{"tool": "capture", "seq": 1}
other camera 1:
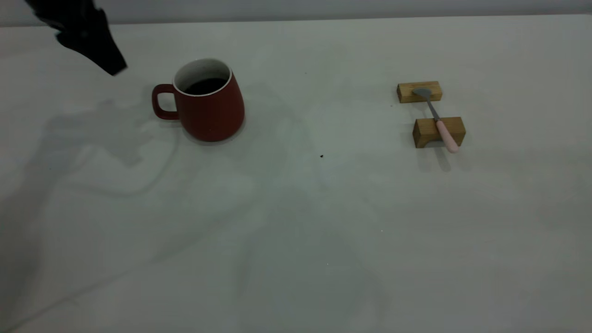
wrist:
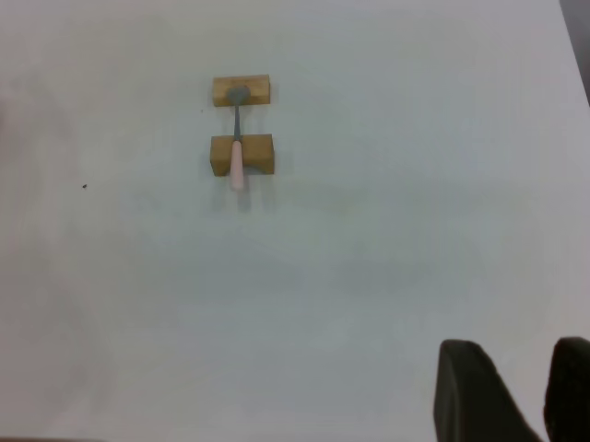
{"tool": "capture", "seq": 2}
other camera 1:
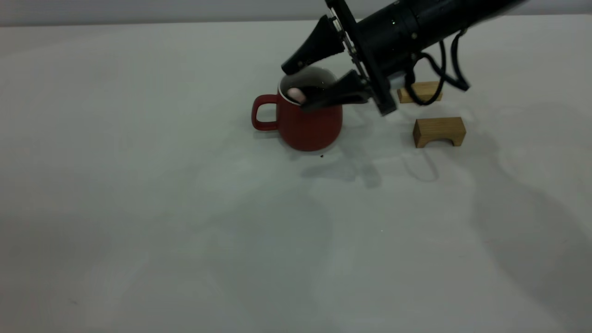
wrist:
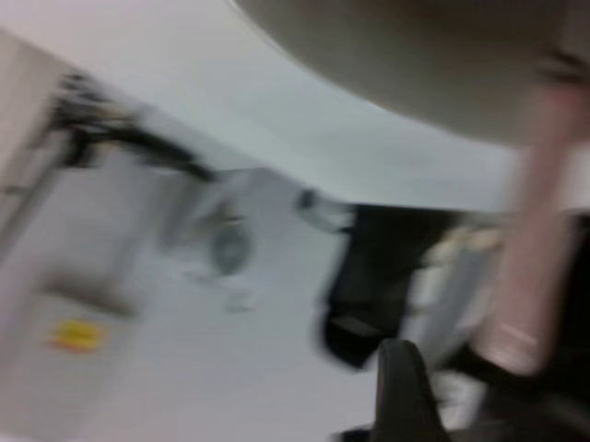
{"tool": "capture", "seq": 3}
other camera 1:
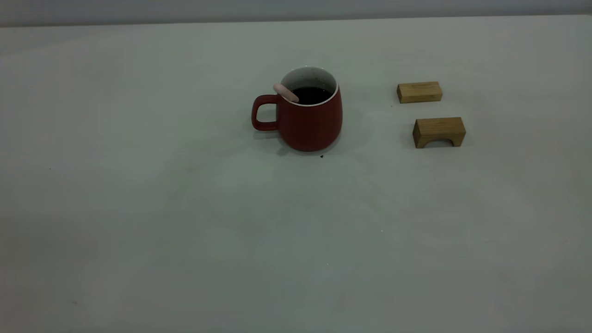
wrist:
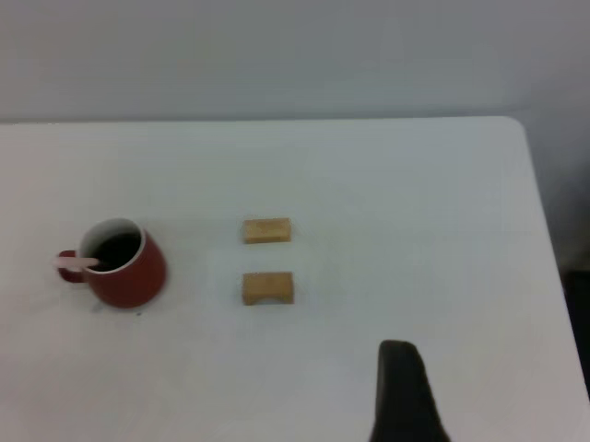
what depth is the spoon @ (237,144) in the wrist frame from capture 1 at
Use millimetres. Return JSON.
{"estimate_mm": 532}
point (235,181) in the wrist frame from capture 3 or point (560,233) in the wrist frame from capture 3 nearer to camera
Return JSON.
{"estimate": "point (235,181) in the wrist frame from capture 3"}
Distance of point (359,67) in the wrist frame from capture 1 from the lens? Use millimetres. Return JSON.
{"estimate_mm": 617}
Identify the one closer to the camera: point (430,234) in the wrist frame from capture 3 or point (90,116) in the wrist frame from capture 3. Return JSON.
{"estimate": "point (430,234) in the wrist frame from capture 3"}
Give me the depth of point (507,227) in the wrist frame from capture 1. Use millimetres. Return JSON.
{"estimate_mm": 521}
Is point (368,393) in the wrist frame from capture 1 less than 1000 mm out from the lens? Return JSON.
{"estimate": true}
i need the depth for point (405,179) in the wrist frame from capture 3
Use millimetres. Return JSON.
{"estimate_mm": 771}
